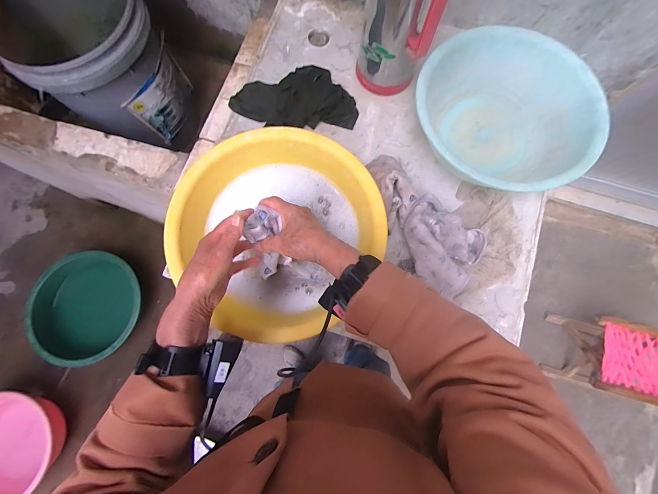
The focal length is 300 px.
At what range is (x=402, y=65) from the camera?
602 millimetres

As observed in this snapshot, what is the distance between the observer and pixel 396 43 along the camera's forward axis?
561 mm

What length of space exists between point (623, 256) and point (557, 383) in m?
0.582

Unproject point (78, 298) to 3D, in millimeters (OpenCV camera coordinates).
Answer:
(-984, 200, 1178)

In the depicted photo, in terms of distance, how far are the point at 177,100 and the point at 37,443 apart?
1.490m

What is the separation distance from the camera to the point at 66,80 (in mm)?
602

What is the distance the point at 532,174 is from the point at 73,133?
98.5 centimetres

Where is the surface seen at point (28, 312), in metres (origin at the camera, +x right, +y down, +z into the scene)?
(-1.119, 0.245, 1.117)

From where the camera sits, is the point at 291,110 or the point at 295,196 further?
the point at 291,110

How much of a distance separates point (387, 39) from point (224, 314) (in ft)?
1.853

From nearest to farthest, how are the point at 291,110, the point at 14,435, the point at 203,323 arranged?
the point at 203,323 → the point at 291,110 → the point at 14,435

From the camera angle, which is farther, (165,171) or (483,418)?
(165,171)

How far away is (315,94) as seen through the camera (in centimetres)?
62.0

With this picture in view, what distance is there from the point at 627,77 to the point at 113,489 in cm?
114.8

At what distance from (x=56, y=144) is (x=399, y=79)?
2.534 feet

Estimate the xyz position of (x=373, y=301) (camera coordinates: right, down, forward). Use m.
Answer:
(0.047, 0.058, 0.319)

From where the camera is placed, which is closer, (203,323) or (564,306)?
(203,323)

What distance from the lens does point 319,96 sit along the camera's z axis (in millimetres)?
620

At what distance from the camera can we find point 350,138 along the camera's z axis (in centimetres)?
64.7

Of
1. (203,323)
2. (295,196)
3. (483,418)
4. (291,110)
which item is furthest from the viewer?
(291,110)

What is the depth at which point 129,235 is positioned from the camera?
1363mm

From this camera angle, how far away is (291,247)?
1.231 feet

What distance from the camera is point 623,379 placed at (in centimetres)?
93.4
